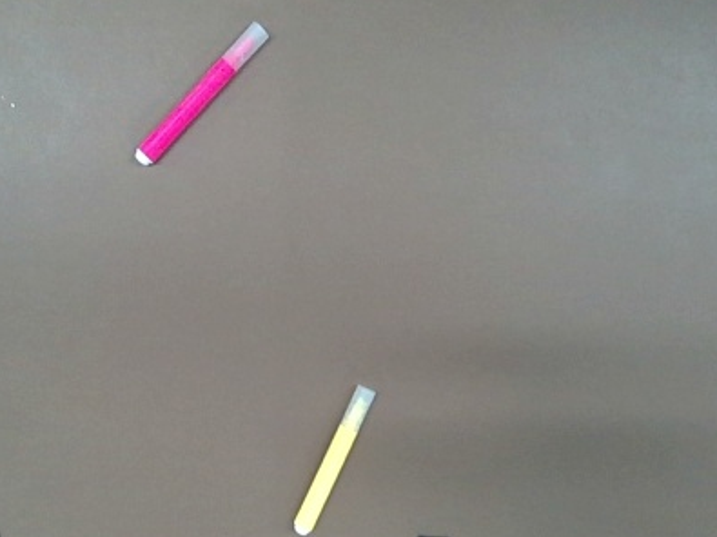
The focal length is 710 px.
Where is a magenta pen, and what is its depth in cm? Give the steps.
Location: (200, 97)
Opposite edges: (139, 163), (263, 28)
Size in the image = sqrt((263 - 139)^2 + (163 - 28)^2) = 183 px
True size ≈ 13.6 cm
Depth = focal length * true size / size in the image = 710 * 13.6 / 183 = 52.8 cm
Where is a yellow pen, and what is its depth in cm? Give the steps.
Location: (331, 459)
Opposite edges: (298, 535), (368, 387)
Size in the image = sqrt((368 - 298)^2 + (535 - 387)^2) = 164 px
True size ≈ 13.4 cm
Depth = focal length * true size / size in the image = 710 * 13.4 / 164 = 58.0 cm
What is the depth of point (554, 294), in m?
0.551
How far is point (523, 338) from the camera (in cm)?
55.6
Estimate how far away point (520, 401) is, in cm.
56.4
